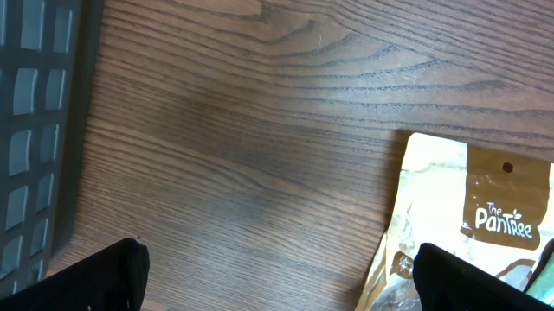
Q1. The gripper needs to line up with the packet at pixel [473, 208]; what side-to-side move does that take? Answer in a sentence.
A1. Centering the tool tip on the packet at pixel [473, 208] calls for a sideways translation of 135 millimetres to the right.

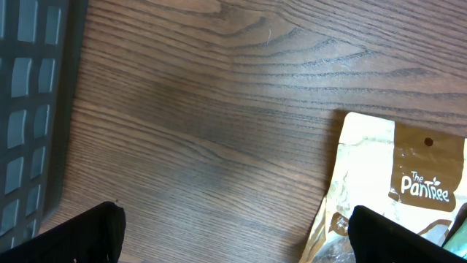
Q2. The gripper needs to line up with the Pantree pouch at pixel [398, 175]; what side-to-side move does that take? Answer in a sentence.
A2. Centering the tool tip on the Pantree pouch at pixel [398, 175] calls for a sideways translation of 135 millimetres to the right.

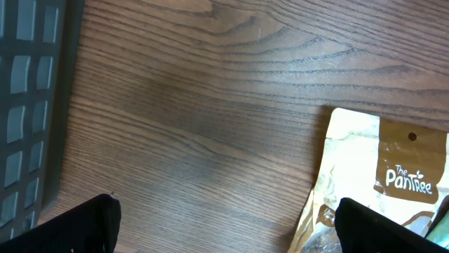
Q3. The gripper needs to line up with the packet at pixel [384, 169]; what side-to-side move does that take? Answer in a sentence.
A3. Centering the tool tip on the packet at pixel [384, 169] calls for a sideways translation of 134 millimetres to the right.

